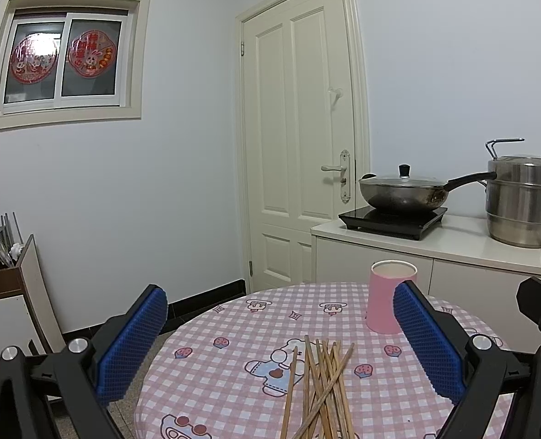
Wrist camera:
### distance from camera to the chopsticks at pixel x=318, y=408? Answer in a sentence.
The camera sees the chopsticks at pixel x=318, y=408 at a depth of 26.6cm.

### Which would the camera see as farther away: the round table at pixel x=234, y=422 or pixel x=260, y=393? Answer in a sentence.
Comparing how far the round table at pixel x=234, y=422 and pixel x=260, y=393 are from the camera, the farther is pixel x=260, y=393.

### Less than 300cm between the lens and pixel x=340, y=74? (Y/N)
Y

### Depth of pixel x=332, y=108 from the viewer? Answer in a sentence.
The distance from the camera to pixel x=332, y=108 is 129.0cm.

### Distance from camera to pixel x=383, y=297: does it exceed 61cm? (Y/N)
N

### How far off is pixel x=305, y=55 from whoever took this picture? Answer in a sentence.
Relative to the camera, pixel x=305, y=55 sits at a depth of 133.7cm.

### Give the depth of pixel x=378, y=34 relative to the camera. Answer in a sentence.
Looking through the camera, pixel x=378, y=34 is about 101.3cm away.

